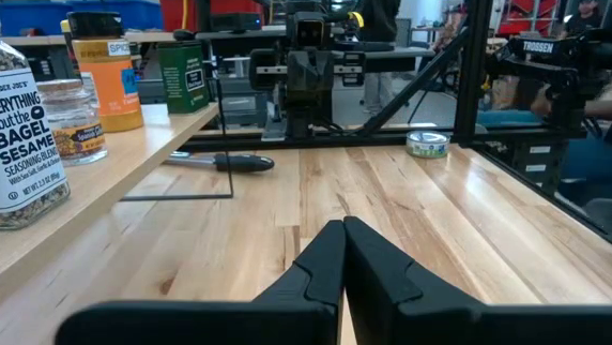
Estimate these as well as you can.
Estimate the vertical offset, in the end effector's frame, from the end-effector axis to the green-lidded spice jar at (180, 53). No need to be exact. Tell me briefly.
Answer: Just 0.05 metres up.
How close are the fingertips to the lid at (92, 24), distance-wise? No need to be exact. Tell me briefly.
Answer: About 0.34 metres from the lid at (92, 24).
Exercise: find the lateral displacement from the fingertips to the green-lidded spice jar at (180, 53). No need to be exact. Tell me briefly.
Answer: Looks like 0.16 metres left.
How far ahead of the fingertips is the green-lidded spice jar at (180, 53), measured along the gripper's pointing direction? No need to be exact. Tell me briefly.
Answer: About 0.31 metres.
